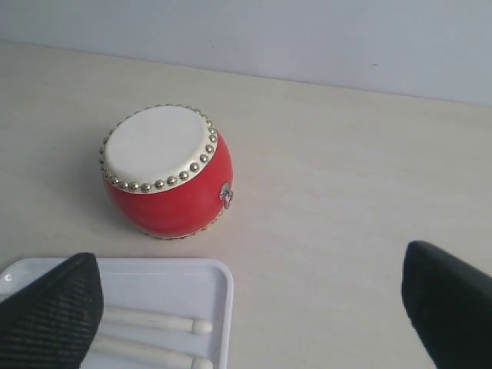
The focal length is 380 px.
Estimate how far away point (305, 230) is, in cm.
42.3
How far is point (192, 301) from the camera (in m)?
0.384
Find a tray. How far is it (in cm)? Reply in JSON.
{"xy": [192, 287], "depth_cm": 39.3}
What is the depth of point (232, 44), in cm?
60.1
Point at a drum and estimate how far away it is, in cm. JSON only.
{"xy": [166, 165], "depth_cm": 36.5}
